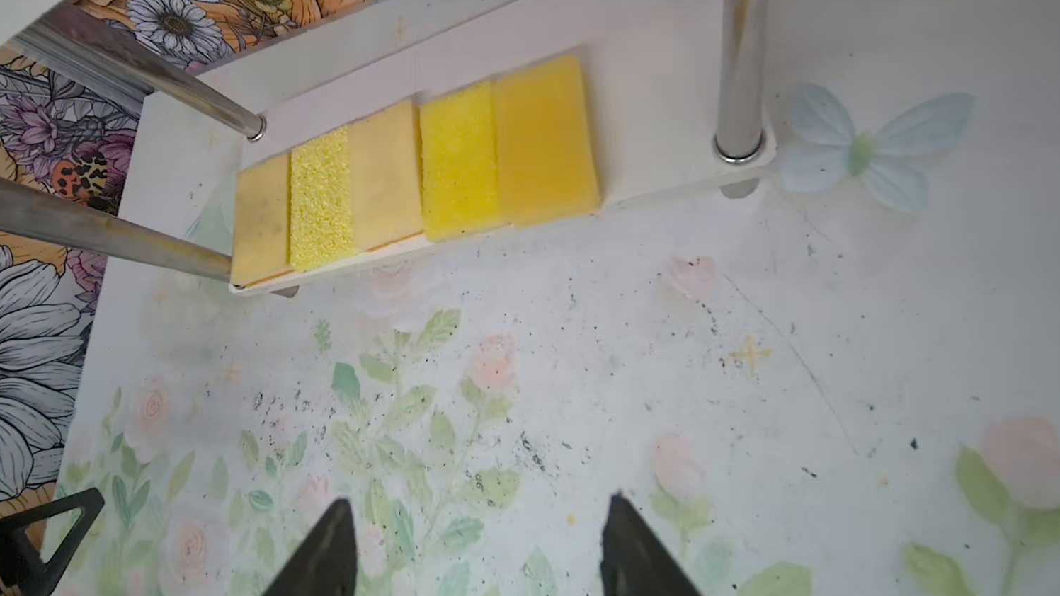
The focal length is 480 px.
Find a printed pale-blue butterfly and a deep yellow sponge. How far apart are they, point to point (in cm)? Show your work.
Printed pale-blue butterfly: at (833, 154), depth ≈ 34.8 cm
Deep yellow sponge: at (460, 199), depth ≈ 37.5 cm
Difference in the image plane ≈ 27.6 cm
Depth difference = 37.5 − 34.8 = 2.7 cm
Straight-line distance = √(difference in the image plane² + depth difference²) = √(27.6² + 2.7²) = 27.7 cm
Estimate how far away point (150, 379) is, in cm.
61.1
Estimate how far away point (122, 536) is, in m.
0.561
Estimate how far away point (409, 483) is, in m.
0.424
